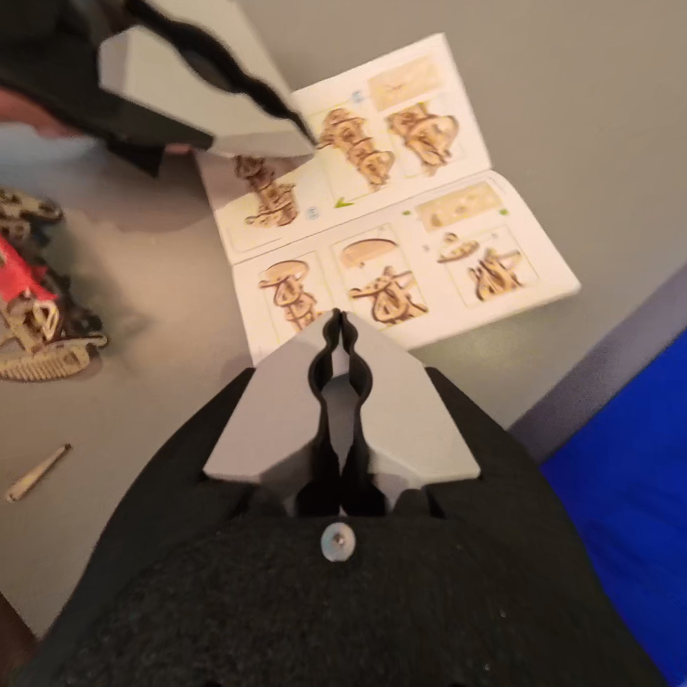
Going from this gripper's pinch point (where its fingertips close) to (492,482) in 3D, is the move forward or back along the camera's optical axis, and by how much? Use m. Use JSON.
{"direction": "back", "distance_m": 0.090}

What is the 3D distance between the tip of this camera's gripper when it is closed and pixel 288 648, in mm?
127

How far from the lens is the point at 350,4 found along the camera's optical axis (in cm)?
17.8

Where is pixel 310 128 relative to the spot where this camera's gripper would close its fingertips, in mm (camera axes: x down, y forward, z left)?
(-118, 26, 19)

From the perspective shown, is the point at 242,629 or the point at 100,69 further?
the point at 100,69

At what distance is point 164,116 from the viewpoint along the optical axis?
11.8cm

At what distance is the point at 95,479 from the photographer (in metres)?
0.186

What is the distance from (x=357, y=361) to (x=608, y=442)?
132mm

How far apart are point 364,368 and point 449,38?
0.213 m

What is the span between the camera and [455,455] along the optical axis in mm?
68

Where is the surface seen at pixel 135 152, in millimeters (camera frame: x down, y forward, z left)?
(-97, 146, 105)

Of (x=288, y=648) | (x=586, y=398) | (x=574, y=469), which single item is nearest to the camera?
(x=288, y=648)

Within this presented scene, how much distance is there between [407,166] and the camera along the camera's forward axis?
0.173 metres

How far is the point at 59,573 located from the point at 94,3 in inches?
11.94

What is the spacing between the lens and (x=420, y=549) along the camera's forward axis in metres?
0.049

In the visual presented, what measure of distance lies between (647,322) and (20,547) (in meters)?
0.408

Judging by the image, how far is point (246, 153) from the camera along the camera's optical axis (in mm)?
152

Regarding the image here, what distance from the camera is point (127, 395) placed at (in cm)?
18.5

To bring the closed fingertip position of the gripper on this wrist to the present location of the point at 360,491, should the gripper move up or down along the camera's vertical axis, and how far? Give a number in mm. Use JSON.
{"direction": "down", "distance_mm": 103}

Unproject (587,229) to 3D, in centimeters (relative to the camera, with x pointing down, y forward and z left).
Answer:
(-6.5, 16.4, -13.9)

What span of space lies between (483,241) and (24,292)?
0.849 feet

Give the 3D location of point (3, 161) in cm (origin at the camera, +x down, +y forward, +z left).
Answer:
(-12.3, 19.5, 23.0)

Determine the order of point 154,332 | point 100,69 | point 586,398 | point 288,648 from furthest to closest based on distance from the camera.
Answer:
point 154,332 → point 586,398 → point 100,69 → point 288,648

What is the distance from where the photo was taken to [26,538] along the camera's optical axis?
18.9 cm

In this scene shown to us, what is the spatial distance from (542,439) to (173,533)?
183 mm

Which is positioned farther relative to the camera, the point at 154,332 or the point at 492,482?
the point at 154,332

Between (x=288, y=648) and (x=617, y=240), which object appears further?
(x=617, y=240)
